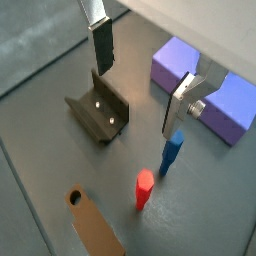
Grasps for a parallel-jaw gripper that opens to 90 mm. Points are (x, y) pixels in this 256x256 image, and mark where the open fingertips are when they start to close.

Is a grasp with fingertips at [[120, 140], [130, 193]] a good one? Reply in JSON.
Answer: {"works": false, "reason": "finger_hits_object"}

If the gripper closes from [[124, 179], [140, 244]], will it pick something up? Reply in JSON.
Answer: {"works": false, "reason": "slips"}

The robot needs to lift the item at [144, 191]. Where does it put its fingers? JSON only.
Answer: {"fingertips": [[129, 183], [157, 196]]}

